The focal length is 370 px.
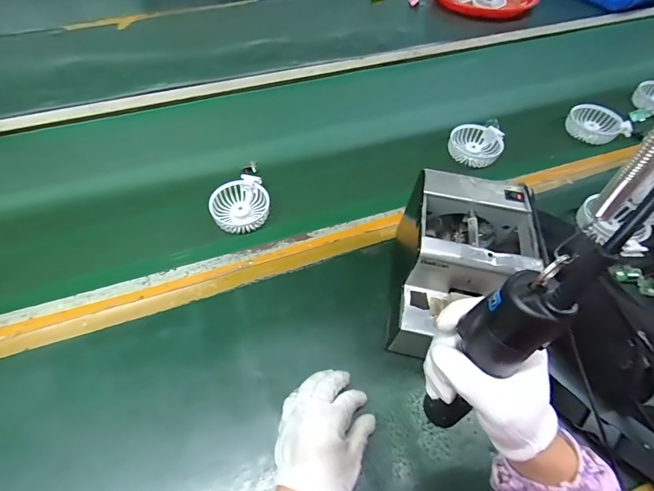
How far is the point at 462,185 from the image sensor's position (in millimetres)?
432

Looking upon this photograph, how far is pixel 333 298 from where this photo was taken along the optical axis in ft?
1.664

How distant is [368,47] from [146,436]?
859 millimetres

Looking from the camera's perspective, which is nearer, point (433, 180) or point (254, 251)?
point (433, 180)

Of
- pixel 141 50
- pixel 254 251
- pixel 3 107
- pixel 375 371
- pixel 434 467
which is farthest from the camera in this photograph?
pixel 141 50

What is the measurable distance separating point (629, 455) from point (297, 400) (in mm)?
357

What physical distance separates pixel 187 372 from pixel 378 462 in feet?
0.779

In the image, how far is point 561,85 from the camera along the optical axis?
0.618 metres

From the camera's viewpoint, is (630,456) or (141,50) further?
(141,50)

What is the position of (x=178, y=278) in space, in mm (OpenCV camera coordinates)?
(-207, 46, 509)

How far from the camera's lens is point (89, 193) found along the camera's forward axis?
0.718 m

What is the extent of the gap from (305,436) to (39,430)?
29.9 centimetres

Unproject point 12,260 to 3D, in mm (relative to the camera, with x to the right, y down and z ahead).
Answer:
(-547, 26, 614)

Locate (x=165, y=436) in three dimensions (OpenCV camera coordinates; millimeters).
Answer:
(-180, 210, 413)

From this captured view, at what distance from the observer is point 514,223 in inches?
17.23

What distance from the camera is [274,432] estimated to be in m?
0.419

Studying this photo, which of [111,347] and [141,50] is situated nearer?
[111,347]

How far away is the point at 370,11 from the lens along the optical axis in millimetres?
1001

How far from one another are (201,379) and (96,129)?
1.814 feet

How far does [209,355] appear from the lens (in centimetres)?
45.9

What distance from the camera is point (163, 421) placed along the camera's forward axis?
0.419 meters

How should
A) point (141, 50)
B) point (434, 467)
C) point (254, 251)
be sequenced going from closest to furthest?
1. point (434, 467)
2. point (254, 251)
3. point (141, 50)

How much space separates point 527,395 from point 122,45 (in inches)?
41.09
